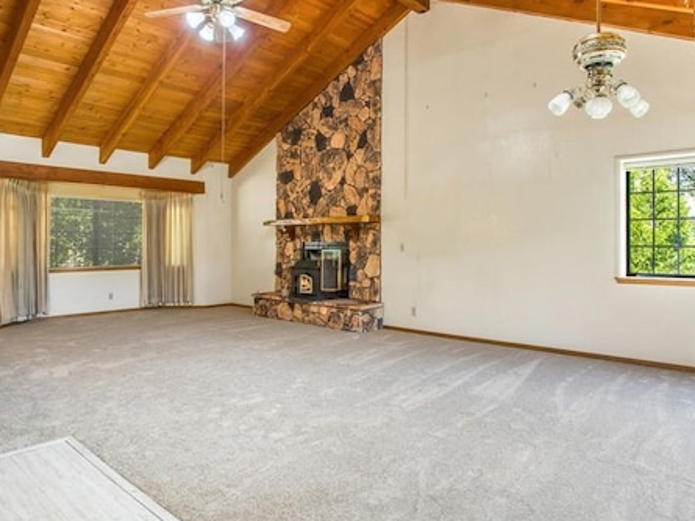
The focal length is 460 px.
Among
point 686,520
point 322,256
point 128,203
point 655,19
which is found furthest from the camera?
point 128,203

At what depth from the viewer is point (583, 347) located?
4.79 metres

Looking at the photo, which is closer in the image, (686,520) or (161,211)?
(686,520)

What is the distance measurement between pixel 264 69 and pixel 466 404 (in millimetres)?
5593

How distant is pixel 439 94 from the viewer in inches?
235

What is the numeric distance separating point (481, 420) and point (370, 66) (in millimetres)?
5458

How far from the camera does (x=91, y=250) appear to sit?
824 cm

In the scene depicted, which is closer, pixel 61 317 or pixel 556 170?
pixel 556 170

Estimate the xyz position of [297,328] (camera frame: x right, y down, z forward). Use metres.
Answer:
(-0.68, 0.96, 6.64)

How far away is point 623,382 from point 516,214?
217 centimetres

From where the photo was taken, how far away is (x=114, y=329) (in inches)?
266

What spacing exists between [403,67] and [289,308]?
3.92m

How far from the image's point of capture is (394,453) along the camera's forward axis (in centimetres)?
270

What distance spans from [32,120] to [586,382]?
7792 millimetres

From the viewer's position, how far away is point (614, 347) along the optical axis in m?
4.60

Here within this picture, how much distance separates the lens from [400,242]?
650 centimetres

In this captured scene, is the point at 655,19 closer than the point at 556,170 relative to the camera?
Yes

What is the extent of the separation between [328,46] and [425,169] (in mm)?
2434

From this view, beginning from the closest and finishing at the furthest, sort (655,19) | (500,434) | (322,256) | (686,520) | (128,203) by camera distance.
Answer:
(686,520), (500,434), (655,19), (322,256), (128,203)

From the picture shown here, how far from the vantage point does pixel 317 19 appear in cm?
618

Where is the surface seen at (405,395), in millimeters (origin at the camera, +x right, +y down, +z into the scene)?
(477, 1085, 3700)

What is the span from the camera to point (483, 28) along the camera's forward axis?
5.47m

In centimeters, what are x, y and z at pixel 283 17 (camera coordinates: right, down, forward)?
(-78, -303, 585)
